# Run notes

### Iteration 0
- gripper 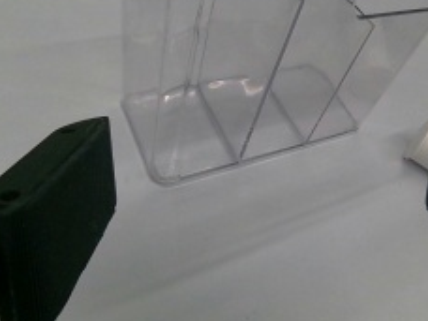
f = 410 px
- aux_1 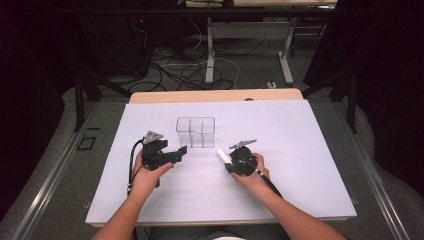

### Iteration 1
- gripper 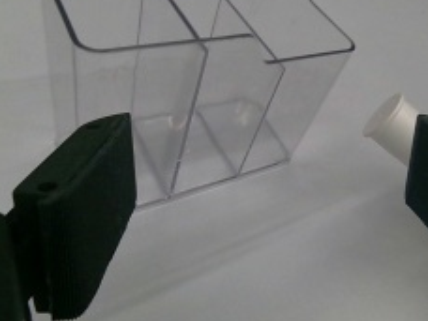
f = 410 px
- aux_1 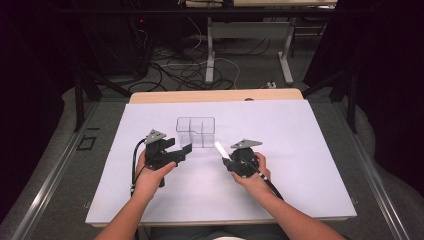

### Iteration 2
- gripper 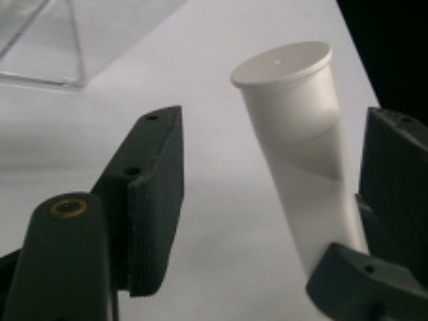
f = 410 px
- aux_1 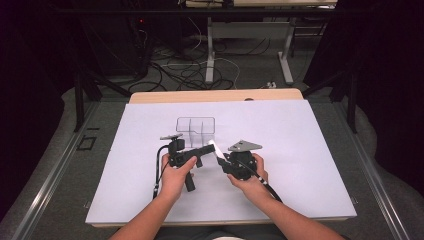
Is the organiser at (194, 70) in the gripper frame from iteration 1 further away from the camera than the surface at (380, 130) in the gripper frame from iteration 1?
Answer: No
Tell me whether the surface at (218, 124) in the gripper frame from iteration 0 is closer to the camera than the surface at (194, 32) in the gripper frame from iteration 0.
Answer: No
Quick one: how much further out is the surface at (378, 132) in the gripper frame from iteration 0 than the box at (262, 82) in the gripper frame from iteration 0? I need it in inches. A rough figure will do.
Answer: by 3 inches
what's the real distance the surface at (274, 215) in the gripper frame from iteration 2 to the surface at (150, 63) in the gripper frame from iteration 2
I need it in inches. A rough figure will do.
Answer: I'd say 5 inches.
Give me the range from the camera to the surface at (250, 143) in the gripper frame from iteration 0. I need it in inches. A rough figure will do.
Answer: Its depth is about 8 inches.
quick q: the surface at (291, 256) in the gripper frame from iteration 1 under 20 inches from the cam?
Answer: Yes
